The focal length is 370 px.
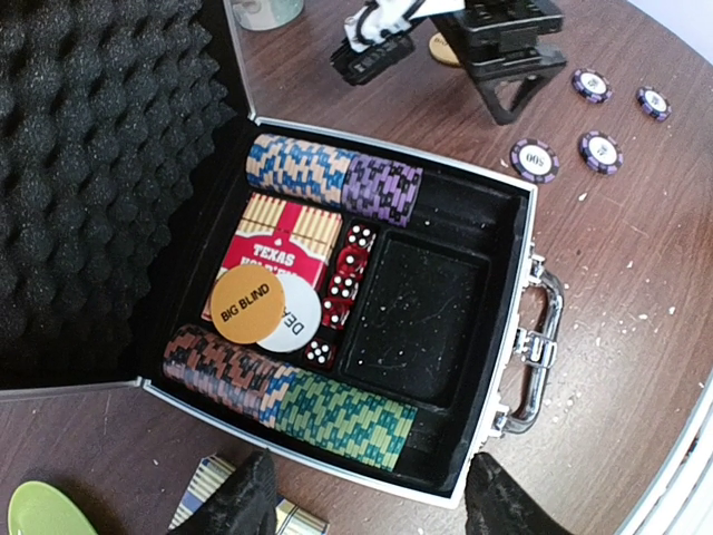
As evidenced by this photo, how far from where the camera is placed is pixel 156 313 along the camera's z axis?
0.680 ft

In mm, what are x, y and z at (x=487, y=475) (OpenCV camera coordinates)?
(29, 47, 78)

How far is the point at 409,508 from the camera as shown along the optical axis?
207 millimetres

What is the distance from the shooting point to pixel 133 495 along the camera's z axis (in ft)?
0.710

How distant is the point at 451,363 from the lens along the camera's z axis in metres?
0.226

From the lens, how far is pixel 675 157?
25.9 centimetres

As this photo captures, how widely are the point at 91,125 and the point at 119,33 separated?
0.130 ft

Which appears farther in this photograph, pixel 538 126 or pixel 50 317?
pixel 538 126

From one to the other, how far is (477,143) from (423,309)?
13.9 centimetres

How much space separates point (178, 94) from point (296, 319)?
0.146m

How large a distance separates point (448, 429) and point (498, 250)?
0.114 m

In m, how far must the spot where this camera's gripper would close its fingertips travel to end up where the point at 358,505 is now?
0.148

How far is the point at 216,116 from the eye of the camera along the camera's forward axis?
220mm

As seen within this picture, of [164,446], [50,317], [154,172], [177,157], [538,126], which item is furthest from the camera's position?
[538,126]

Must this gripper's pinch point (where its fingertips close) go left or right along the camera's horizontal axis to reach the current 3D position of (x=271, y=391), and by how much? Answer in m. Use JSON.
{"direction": "left", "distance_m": 0.052}

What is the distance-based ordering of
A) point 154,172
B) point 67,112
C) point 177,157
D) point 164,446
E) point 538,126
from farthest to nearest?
point 538,126 > point 164,446 > point 177,157 > point 154,172 > point 67,112

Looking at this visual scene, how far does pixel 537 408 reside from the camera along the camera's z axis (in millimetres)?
208

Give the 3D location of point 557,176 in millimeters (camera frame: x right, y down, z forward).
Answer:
(149, -80, 259)

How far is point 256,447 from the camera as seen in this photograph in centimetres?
22.4

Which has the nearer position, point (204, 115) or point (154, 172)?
point (154, 172)

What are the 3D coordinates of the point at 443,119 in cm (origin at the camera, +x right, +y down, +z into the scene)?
(6.2, -12.8, 27.8)

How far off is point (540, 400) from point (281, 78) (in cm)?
33.3

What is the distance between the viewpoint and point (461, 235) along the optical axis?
24.6cm

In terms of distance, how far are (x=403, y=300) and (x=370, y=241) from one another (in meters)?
0.043

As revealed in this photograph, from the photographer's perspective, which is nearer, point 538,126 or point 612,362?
point 612,362

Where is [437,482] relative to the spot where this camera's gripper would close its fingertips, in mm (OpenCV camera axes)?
(39, 60, 94)

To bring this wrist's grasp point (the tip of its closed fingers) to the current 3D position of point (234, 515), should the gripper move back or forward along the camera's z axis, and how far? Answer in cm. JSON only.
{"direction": "back", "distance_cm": 3.0}
